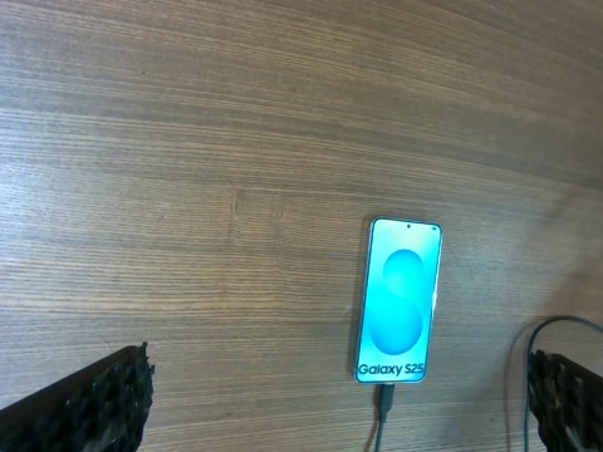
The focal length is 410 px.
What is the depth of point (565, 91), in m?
0.43
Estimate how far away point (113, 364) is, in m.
0.08
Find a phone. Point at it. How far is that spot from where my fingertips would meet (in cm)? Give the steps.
Where the fingertips would meet: pixel (344, 371), depth ~ 9.5 cm
Phone: pixel (405, 239), depth ~ 36.4 cm
Ahead = object depth - fingertip depth = 36.4 - 9.5 = 26.9 cm
Right of the fingertips ~ 5.1 cm
Down from the fingertips ~ -2.3 cm
Straight-line distance = sqrt(ahead**2 + right**2 + down**2) = sqrt(26.9**2 + 5.1**2 + (-2.3)**2) = 27.5 cm
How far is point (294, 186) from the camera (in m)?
0.34
